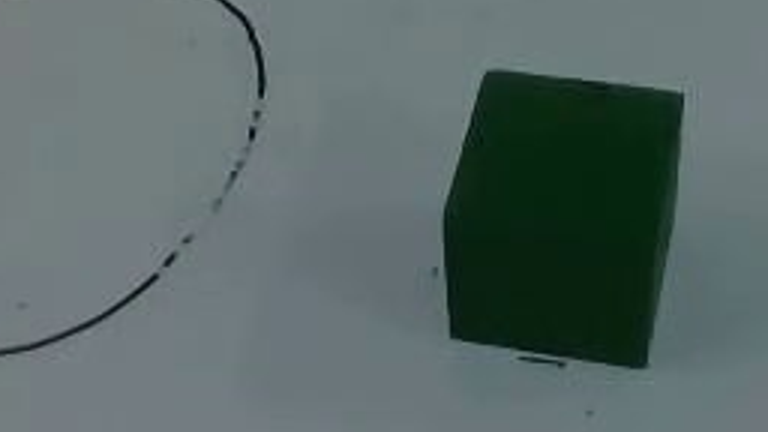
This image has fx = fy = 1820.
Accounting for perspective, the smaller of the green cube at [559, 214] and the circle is the green cube.
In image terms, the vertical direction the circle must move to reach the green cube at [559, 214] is down.
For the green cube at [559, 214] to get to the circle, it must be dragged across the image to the left.
